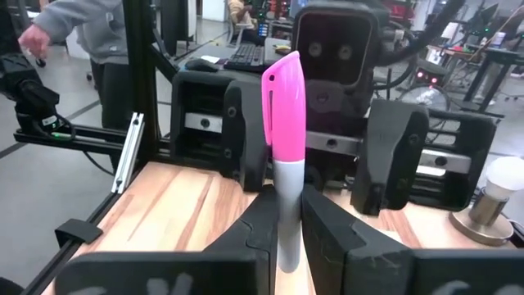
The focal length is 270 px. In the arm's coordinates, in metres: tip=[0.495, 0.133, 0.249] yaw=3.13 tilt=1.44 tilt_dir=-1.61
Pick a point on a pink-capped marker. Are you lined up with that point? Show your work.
Pink-capped marker: at (285, 123)
Where the gripper would land if lowered vertically: (289, 194)
Error right in the picture ≈ -0.008 m
Error up in the picture ≈ -0.001 m
Picture right, in the arm's axes = (cos(yaw), sin(yaw)) = (cos(3.13), sin(3.13)) = (-1.000, 0.012)
Picture up, in the arm's axes = (-sin(yaw), cos(yaw)) = (-0.012, -1.000)
Move = error right × picture right + error up × picture up = -0.008 × (-1.000, 0.012) + (-0.001) × (-0.012, -1.000) = (0.008, 0.001) m
New position = tip + move = (0.495, 0.133) + (0.008, 0.001) = (0.503, 0.134) m
Length of the move = √(0.008² + 0.001²) = 0.008 m
Lined up (within 0.02 m)? 0.008 < 0.02, so yes
